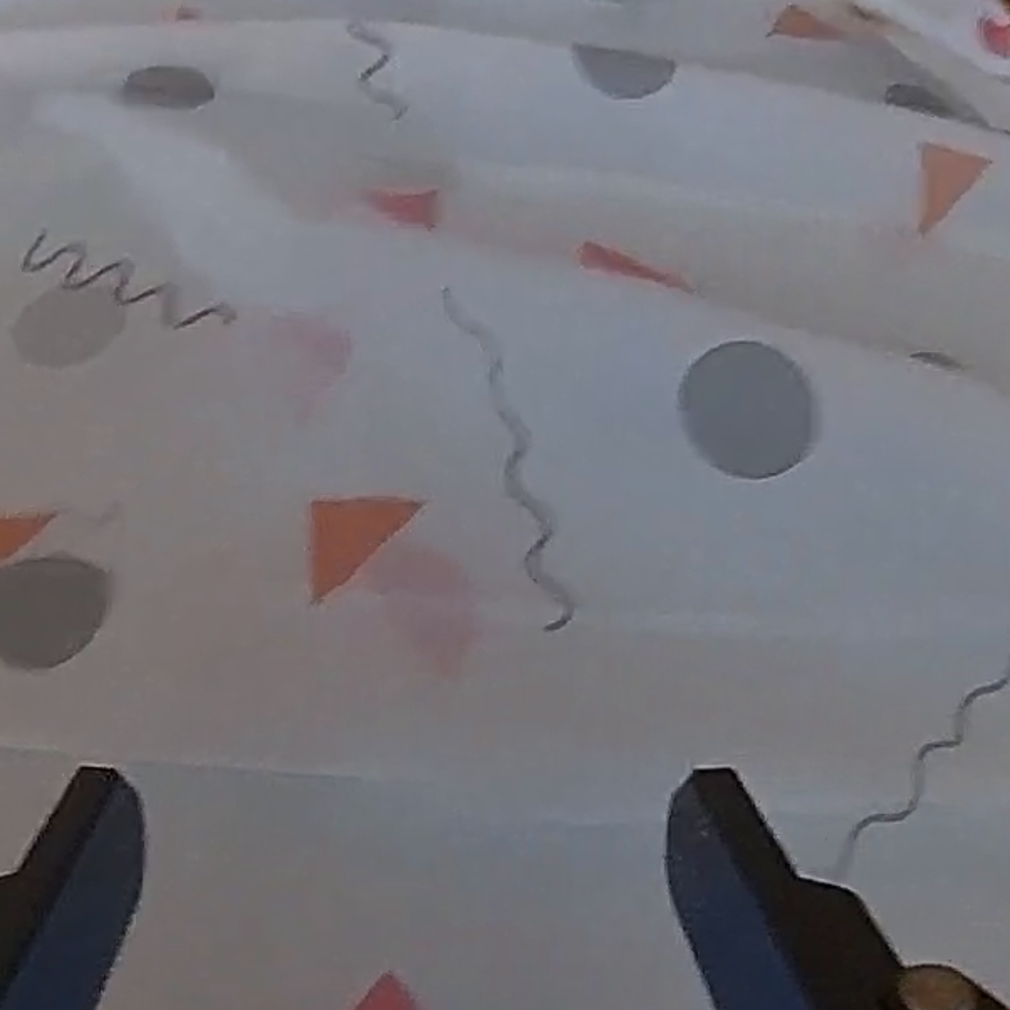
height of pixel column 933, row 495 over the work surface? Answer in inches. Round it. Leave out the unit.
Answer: 1
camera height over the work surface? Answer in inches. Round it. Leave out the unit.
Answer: 8
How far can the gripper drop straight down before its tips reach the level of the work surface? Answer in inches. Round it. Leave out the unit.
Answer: 3
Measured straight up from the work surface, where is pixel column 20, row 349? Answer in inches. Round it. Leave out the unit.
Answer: 0
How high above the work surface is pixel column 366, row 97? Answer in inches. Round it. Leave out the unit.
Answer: 1
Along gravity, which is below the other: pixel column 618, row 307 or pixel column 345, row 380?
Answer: pixel column 345, row 380
